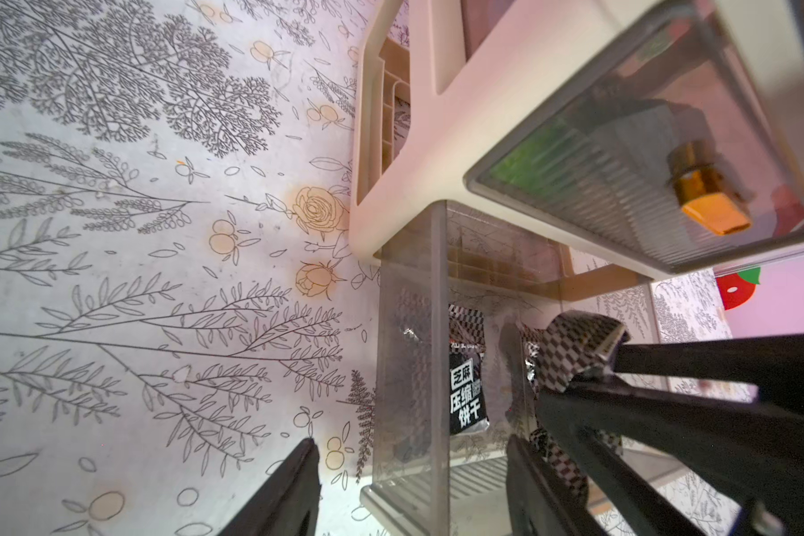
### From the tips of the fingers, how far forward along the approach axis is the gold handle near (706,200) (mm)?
42

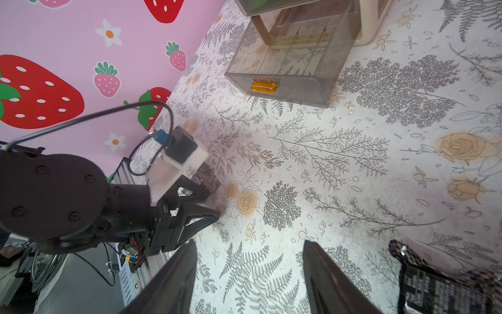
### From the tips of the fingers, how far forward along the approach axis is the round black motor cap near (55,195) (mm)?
50

